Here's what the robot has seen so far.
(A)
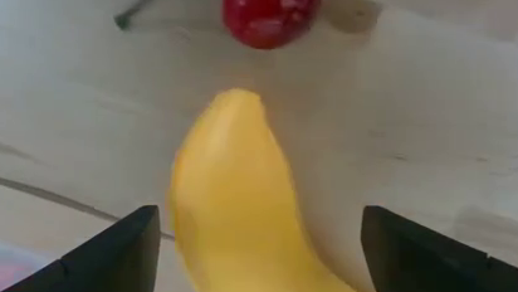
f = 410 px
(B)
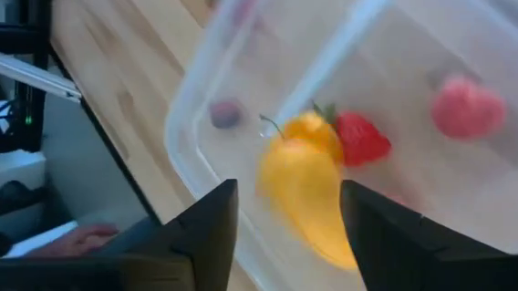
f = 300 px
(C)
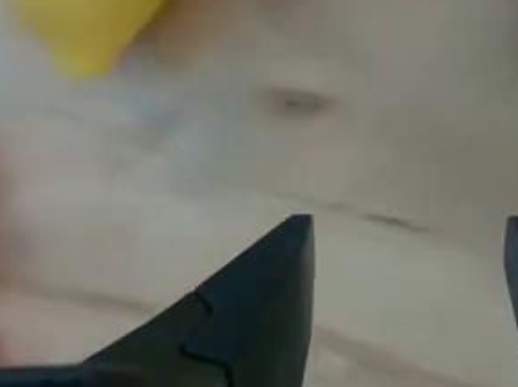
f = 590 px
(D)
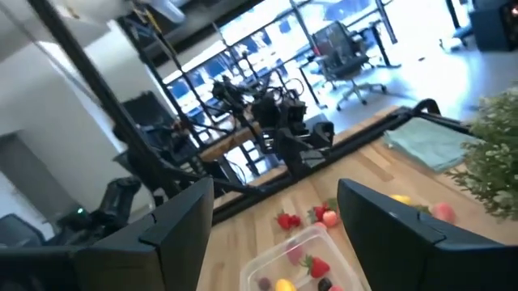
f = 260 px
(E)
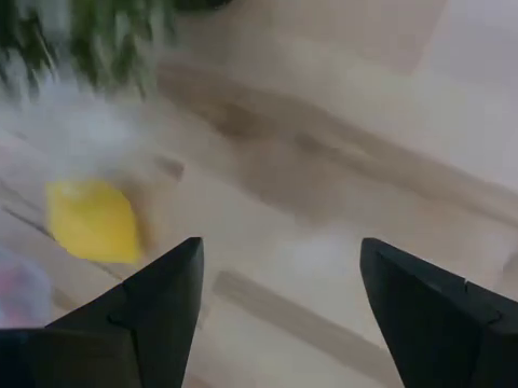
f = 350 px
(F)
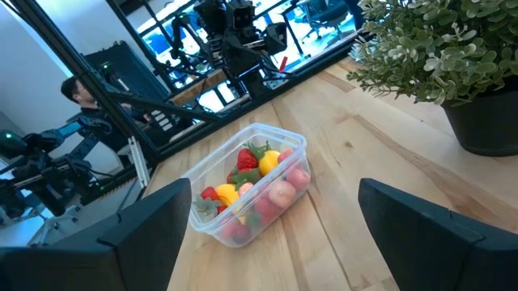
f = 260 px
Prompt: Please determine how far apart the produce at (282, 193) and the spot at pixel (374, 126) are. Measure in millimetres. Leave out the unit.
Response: 181

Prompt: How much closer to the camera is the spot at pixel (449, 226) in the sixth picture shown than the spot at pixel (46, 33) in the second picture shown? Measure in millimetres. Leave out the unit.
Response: 408

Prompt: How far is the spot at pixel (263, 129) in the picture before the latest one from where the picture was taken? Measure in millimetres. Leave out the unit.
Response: 195

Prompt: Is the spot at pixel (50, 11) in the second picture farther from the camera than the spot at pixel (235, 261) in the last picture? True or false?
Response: true

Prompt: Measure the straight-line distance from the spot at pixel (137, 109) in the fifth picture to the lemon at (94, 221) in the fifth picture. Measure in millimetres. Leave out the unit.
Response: 73

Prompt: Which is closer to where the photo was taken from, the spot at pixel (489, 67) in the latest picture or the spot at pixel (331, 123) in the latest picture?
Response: spot at pixel (489, 67) in the latest picture

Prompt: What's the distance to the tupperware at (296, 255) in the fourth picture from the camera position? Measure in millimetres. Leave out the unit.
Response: 530

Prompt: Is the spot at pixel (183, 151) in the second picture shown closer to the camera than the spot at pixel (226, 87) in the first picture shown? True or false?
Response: false

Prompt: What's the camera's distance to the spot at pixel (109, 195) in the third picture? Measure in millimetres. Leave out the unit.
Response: 203

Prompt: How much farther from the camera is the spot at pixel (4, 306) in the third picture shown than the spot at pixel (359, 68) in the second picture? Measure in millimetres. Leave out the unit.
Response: 57

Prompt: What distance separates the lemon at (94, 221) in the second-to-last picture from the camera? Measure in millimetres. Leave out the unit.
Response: 203

